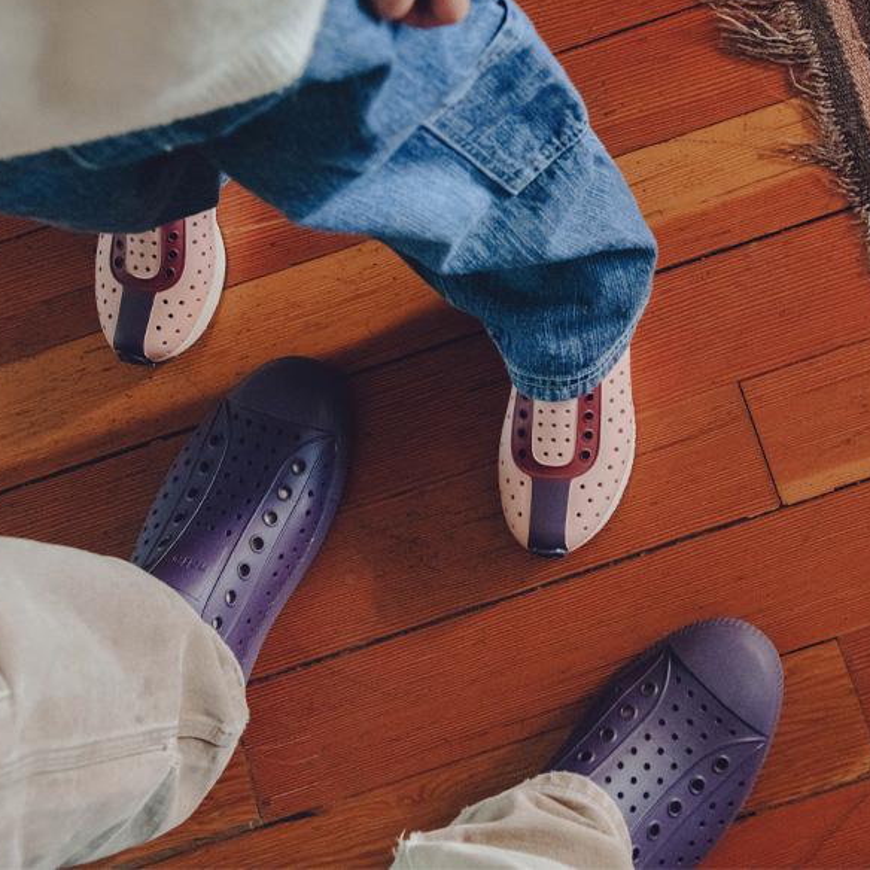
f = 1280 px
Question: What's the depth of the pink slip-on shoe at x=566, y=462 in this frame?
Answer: The z-distance from the camera to the pink slip-on shoe at x=566, y=462 is 76.1 centimetres.

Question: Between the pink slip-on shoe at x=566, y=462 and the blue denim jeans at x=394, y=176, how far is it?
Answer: The distance of the blue denim jeans at x=394, y=176 from the pink slip-on shoe at x=566, y=462 is about 29.6 centimetres.

